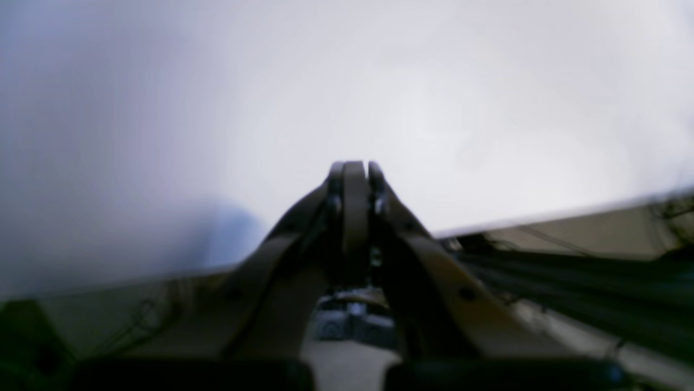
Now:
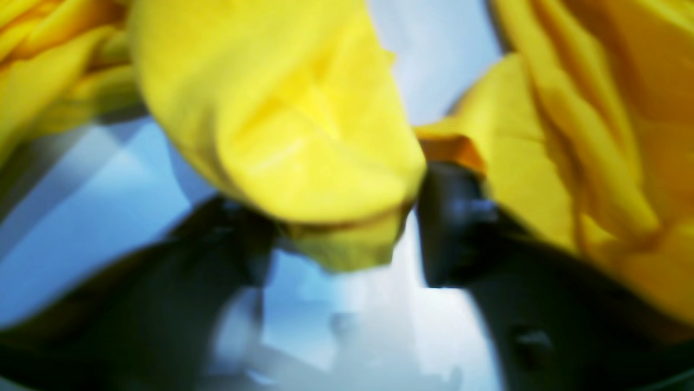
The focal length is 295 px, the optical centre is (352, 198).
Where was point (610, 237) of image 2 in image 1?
out of view
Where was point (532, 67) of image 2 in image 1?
out of view
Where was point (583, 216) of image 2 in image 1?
out of view
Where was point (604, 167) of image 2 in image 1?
out of view
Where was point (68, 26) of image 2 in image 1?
out of view
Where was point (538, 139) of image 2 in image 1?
out of view
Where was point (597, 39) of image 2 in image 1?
out of view
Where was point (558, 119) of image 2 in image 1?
out of view
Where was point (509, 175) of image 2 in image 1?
out of view
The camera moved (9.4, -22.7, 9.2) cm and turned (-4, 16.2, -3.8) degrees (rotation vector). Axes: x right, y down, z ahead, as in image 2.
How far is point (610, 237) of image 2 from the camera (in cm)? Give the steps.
In image 1: out of view, so can't triangulate
Estimated depth ≈ 12.7 cm
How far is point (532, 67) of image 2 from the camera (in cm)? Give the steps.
In image 1: out of view, so can't triangulate
Estimated depth ≈ 12.8 cm
